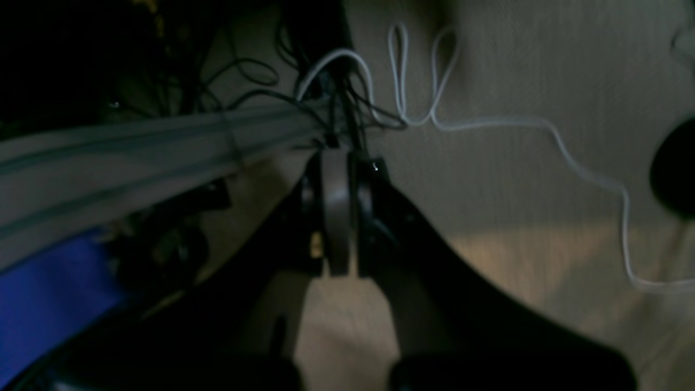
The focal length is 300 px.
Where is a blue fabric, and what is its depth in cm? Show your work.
Location: (58, 289)
Edge pixels: (16, 266), (67, 337)
Size in pixels = √((67 - 16)² + (337 - 266)²) = 87 px
True size ≈ 4.1 cm
Distance from the camera = focal length × true size / size in pixels = 300 × 4.1 / 87 = 14.1 cm
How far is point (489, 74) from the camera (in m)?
0.367
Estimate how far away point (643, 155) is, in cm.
36.3
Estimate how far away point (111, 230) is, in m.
0.172
